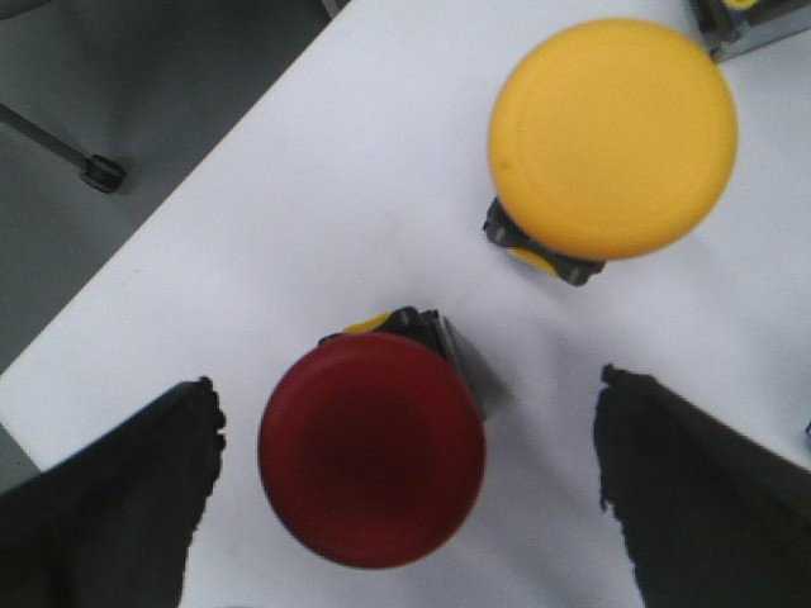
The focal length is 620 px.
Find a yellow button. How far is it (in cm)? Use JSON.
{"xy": [615, 127], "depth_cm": 9.7}
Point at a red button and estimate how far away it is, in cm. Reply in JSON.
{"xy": [373, 433], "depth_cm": 10.1}
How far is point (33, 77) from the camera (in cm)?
100.5
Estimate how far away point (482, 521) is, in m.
0.172
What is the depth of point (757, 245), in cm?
16.5
